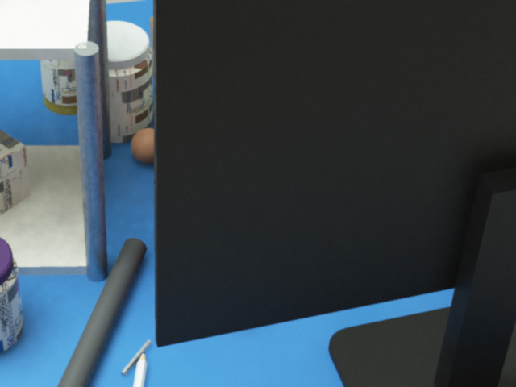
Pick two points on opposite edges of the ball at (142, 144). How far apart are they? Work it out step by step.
Actual size ≈ 3.6 cm
Opposite edges: (142, 129), (142, 161)
Apparent size = 161 - 129 = 32 px
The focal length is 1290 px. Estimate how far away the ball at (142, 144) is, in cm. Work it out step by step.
Depth = focal length × actual size / apparent size = 1290 × 3.6 / 32 = 145.1 cm
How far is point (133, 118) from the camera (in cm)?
147.5
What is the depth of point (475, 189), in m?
1.078
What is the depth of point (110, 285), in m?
1.300
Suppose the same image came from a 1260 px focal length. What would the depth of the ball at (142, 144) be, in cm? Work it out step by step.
Depth = focal length × actual size / apparent size = 1260 × 3.6 / 32 = 141.8 cm
